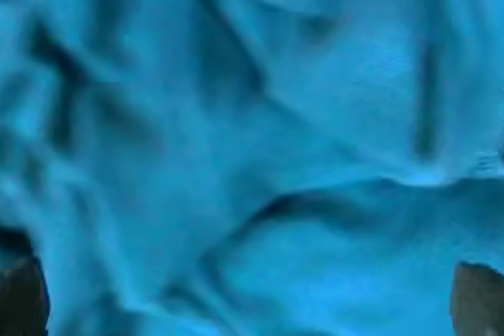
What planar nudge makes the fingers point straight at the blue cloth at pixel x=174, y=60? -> 0.033 meters to the left, 0.013 meters up.
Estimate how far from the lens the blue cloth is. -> 0.182 meters.
